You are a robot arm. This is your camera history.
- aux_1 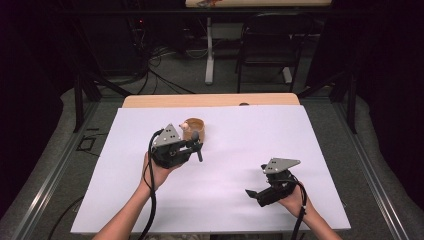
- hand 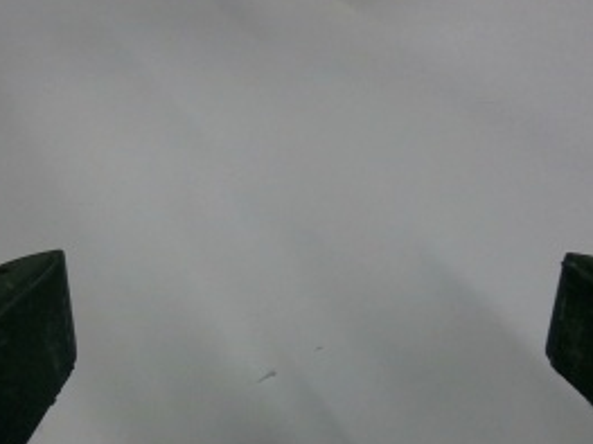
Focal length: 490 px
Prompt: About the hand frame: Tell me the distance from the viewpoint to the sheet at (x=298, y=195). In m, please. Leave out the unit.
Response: 0.196

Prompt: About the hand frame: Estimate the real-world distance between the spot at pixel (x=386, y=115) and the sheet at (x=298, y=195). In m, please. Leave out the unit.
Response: 0.059

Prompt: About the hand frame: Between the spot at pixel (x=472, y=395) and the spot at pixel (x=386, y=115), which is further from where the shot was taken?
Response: spot at pixel (x=386, y=115)

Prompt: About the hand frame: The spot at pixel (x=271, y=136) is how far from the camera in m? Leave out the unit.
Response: 0.213

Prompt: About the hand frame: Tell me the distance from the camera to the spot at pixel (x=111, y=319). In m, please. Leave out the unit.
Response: 0.163

